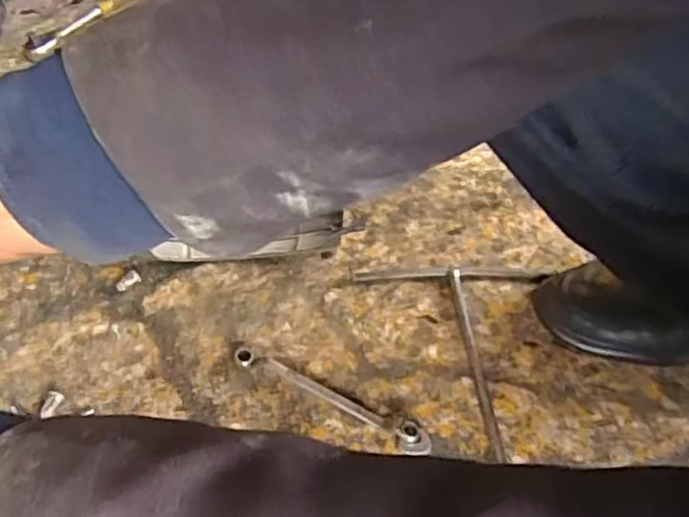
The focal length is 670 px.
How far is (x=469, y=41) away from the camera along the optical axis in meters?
0.192

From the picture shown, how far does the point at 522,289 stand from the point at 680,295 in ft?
0.500

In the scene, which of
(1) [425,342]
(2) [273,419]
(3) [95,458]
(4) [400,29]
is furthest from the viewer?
(1) [425,342]

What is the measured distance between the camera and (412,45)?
19.0 centimetres

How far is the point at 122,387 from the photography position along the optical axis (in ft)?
1.854

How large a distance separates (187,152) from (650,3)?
132 mm

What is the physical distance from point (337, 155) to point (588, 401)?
1.436 feet

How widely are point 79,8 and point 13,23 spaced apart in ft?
0.357

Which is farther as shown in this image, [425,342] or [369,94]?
[425,342]

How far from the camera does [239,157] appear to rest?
200 millimetres

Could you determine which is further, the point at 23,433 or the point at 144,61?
the point at 144,61

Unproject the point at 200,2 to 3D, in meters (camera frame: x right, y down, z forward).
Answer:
(-0.044, -0.079, 0.200)

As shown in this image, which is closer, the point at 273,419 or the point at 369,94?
the point at 369,94

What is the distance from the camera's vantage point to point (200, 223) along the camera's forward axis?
0.214m

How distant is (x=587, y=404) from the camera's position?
57.3cm

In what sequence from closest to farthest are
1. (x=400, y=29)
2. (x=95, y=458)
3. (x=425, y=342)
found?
(x=95, y=458), (x=400, y=29), (x=425, y=342)

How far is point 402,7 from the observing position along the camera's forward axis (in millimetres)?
187

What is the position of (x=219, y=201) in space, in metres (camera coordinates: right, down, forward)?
(-0.040, -0.018, 0.211)

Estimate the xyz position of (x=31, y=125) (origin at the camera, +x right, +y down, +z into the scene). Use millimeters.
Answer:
(-97, -41, 197)

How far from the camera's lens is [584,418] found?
1.859ft

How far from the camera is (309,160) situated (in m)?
0.206

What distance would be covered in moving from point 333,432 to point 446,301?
17.2cm

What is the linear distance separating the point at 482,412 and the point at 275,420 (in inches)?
6.56
